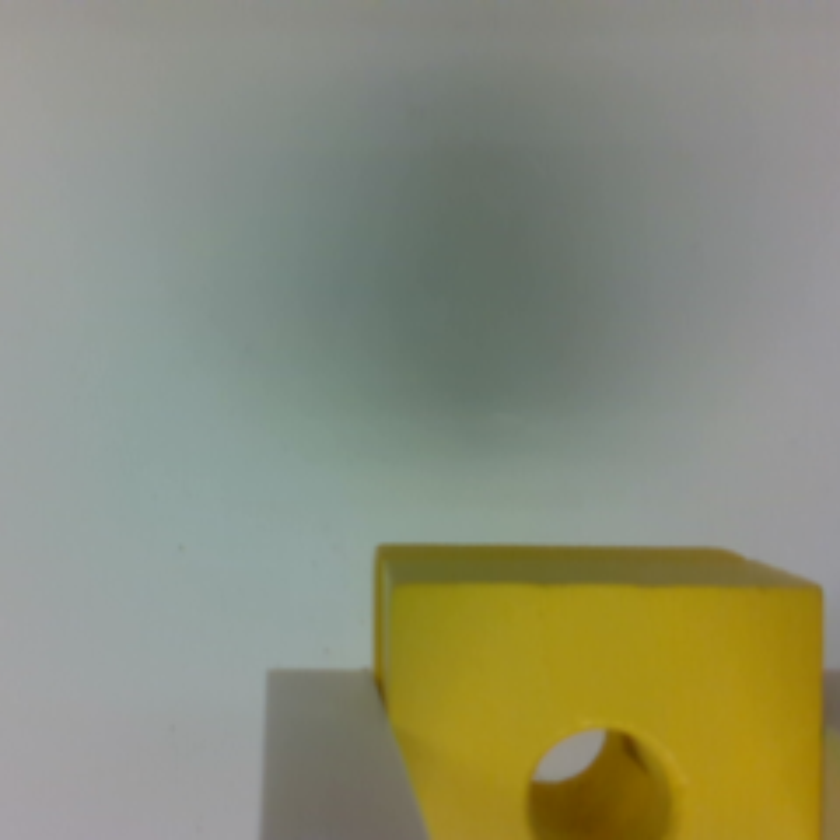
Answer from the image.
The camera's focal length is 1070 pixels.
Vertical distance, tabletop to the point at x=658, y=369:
0.000 meters
